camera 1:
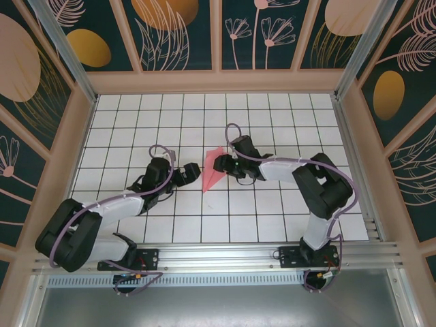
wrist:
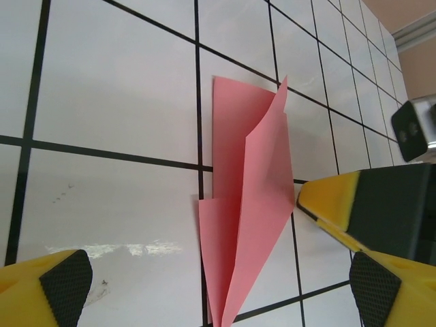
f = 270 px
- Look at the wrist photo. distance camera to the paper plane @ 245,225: 0.20 metres
